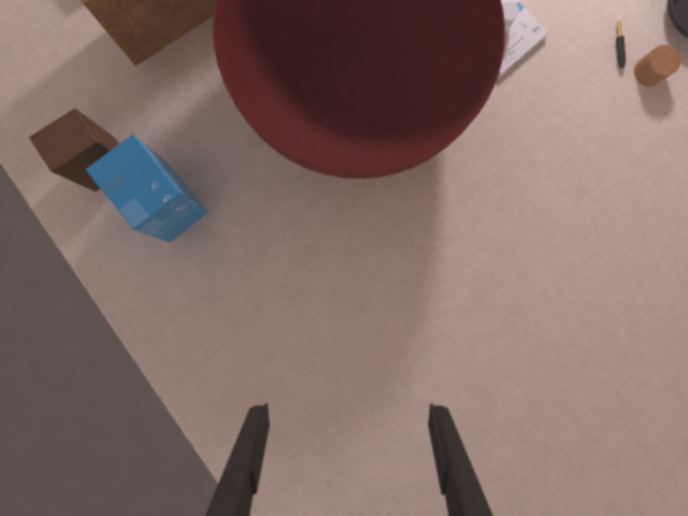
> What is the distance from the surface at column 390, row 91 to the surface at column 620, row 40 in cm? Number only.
24.9
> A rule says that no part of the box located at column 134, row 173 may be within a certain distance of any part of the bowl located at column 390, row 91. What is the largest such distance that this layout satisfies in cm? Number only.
7.9
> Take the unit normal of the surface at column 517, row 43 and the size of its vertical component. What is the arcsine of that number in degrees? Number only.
90
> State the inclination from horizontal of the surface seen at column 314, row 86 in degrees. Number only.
0
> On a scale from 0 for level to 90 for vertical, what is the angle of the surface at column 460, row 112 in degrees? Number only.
66
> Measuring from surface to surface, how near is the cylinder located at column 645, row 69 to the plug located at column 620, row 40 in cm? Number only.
1.2
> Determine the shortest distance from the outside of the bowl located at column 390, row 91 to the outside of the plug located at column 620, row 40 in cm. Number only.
17.8
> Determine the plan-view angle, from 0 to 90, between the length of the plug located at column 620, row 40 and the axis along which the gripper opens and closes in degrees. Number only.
88
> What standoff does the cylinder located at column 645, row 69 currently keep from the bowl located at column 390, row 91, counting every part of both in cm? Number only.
18.9
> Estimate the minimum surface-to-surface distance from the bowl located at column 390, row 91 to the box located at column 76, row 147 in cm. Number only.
12.1
